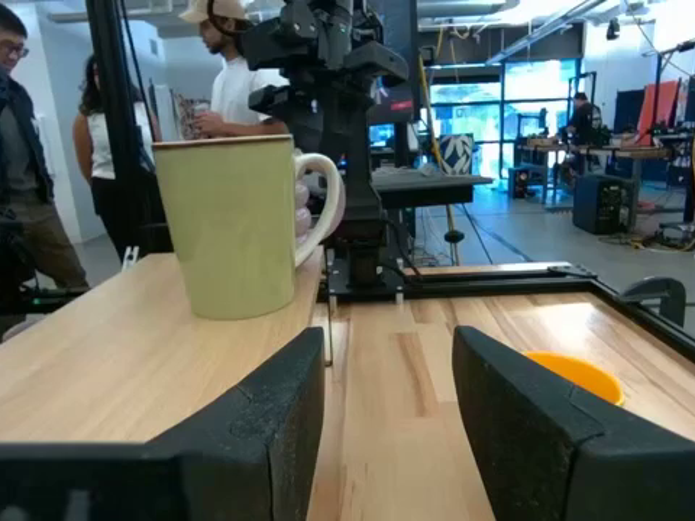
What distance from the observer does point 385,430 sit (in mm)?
438

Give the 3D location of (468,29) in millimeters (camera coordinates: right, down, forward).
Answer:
(1519, -2899, 5883)

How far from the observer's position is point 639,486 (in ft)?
0.152

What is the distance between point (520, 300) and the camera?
75.3 cm

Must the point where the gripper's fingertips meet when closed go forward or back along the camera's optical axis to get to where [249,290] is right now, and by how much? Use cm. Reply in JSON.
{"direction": "forward", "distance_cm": 20.9}

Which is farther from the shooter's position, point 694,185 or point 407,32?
point 694,185

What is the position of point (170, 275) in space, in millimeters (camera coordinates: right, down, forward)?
(-167, 14, 442)

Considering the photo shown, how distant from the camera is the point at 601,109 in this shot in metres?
5.605

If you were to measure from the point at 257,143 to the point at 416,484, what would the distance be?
28.4cm

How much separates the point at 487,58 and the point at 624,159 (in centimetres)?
212.9

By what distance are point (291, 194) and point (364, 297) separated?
46.4cm

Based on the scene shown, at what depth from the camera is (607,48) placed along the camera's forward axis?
5622 millimetres

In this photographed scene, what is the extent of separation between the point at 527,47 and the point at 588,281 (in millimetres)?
6018

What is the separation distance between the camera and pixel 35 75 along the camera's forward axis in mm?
4475

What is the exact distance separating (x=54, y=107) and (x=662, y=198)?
6.335 metres

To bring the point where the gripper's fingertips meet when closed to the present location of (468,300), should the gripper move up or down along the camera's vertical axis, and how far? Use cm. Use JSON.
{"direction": "down", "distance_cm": 4.5}

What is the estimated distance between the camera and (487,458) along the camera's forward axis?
0.278ft

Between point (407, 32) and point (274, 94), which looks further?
point (407, 32)

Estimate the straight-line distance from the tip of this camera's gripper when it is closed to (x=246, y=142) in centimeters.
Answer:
21.1

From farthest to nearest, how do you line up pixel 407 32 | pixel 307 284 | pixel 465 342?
pixel 407 32
pixel 307 284
pixel 465 342

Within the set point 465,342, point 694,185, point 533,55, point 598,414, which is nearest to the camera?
point 598,414

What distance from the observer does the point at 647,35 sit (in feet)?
17.291

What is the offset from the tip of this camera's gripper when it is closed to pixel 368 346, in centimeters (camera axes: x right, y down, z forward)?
(1.6, 9.3, 50.6)

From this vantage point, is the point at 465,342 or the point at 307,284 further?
the point at 307,284

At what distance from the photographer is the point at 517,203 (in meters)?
6.311

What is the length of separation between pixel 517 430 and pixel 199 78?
5.741 meters

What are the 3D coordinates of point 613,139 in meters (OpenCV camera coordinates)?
(2.941, -1.338, 5.156)
